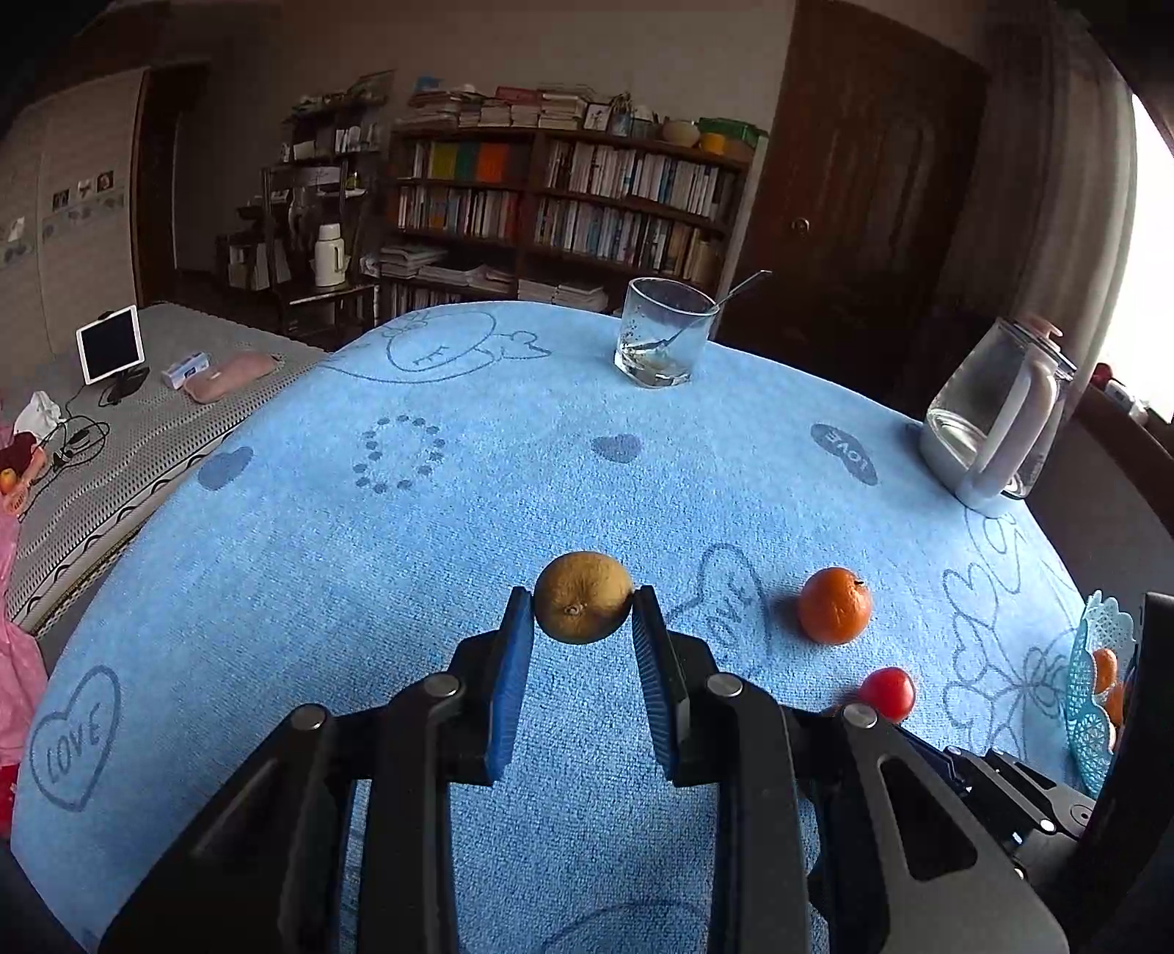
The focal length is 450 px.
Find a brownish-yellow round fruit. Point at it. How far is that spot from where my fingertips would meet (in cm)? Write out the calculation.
Where the fingertips would meet: pixel (581, 601), depth ~ 13.1 cm
Brownish-yellow round fruit: pixel (580, 591), depth ~ 11.4 cm
Forward = object depth - fingertip depth = 11.4 - 13.1 = -1.7 cm
Right of the fingertips ~ 0.0 cm
Down from the fingertips ~ -0.7 cm
Total distance = sqrt(forward**2 + right**2 + down**2) = sqrt((-1.7)**2 + 0.0**2 + (-0.7)**2) = 1.8 cm
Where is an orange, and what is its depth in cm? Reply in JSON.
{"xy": [833, 601], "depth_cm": 18.1}
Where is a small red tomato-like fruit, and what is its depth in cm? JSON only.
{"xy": [886, 690], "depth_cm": 15.2}
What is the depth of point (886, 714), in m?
0.15
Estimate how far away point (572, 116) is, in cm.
130.8
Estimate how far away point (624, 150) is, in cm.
137.9
